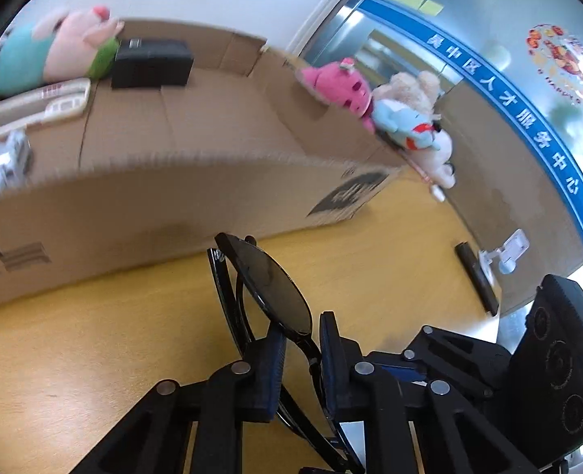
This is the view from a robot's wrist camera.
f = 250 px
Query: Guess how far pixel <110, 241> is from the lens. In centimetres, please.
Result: about 9.9 cm
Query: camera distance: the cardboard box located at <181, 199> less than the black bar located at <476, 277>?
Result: yes
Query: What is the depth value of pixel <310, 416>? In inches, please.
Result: about 4.9 in
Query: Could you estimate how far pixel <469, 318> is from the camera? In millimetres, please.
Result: about 310 mm
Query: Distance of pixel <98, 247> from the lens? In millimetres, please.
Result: about 97 mm
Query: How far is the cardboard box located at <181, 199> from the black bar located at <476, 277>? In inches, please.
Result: about 20.1 in
